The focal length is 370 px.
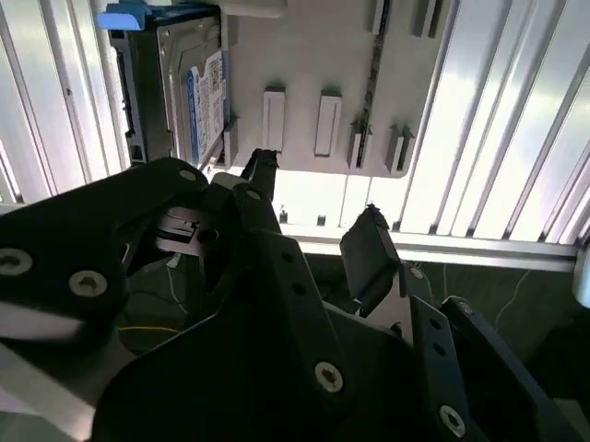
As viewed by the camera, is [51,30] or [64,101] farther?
[64,101]

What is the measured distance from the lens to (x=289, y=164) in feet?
1.122

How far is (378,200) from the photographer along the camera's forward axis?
0.370 meters

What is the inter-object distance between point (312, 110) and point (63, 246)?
0.273m

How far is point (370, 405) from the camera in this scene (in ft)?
0.227

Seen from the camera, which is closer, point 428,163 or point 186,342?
point 186,342

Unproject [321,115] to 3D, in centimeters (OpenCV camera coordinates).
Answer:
(2.4, -8.8, 30.9)

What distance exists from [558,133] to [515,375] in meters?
0.320

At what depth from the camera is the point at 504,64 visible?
0.298 metres

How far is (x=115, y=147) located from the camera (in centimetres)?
34.7

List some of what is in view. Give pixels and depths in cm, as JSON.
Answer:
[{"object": "holder", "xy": [314, 55], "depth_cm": 29.1}, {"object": "disk", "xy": [194, 93], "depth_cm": 20.8}]

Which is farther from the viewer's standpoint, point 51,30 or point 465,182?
point 465,182

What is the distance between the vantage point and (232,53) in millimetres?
291

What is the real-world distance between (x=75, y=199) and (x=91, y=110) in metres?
0.302

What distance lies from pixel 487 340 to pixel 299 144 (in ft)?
0.837

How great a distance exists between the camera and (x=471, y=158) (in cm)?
34.3

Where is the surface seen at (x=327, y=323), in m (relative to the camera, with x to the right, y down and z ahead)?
(0.007, 0.021, 0.075)

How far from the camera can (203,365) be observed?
64 mm
